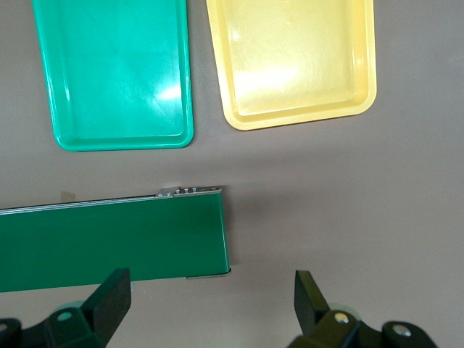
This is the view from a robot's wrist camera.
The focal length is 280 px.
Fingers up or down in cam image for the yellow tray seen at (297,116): up
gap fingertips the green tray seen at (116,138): 436 millimetres
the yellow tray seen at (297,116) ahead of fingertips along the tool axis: 348 millimetres
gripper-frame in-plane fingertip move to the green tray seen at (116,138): left by 206 millimetres, then up by 87 millimetres
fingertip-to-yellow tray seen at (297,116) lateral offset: right by 127 millimetres
